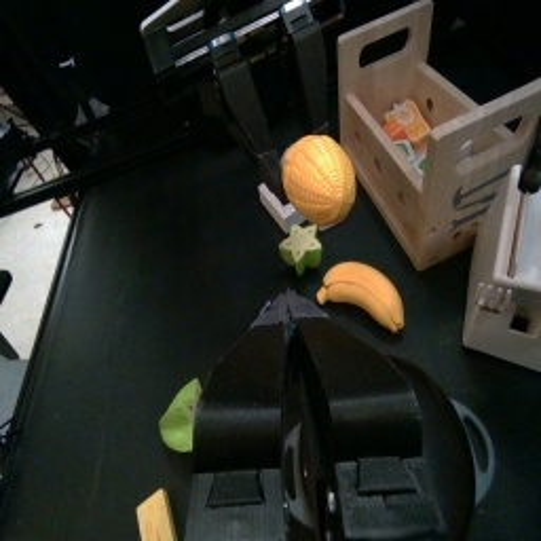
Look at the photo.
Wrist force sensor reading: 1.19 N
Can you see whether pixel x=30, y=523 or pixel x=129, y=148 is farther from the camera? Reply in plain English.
Out of pixel x=30, y=523 and pixel x=129, y=148, the one further from the camera is pixel x=129, y=148.

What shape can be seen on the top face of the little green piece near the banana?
A pale star shape

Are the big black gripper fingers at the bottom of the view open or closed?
They look closed, or nearly so

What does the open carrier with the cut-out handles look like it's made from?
It seems to be made of light-coloured wood.

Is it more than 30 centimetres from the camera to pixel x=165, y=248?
Yes.

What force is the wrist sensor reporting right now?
1.19 N

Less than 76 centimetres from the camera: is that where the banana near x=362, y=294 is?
Yes.

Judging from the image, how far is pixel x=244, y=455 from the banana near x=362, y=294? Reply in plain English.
Going straight from pixel x=244, y=455 to the banana near x=362, y=294 covers 28.5 centimetres.

